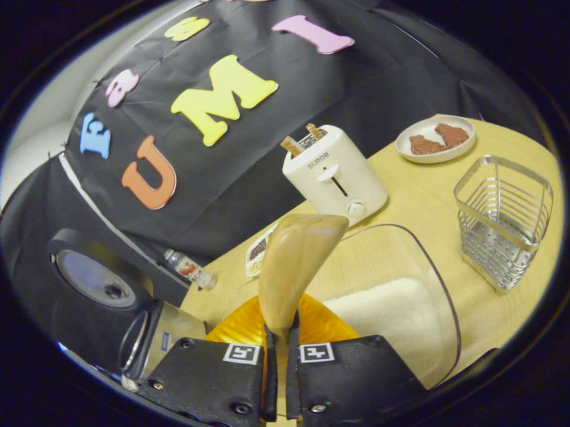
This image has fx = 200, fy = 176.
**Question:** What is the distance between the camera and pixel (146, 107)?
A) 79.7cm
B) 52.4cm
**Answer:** B)

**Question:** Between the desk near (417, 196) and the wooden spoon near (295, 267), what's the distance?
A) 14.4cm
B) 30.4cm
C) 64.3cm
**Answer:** B)

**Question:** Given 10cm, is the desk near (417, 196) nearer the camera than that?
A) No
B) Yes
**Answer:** A)

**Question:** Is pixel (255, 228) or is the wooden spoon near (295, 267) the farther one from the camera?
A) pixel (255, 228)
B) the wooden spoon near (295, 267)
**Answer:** A)

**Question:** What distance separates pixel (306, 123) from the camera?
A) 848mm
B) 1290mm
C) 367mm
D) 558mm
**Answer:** D)

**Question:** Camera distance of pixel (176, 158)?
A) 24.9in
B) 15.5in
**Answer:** A)

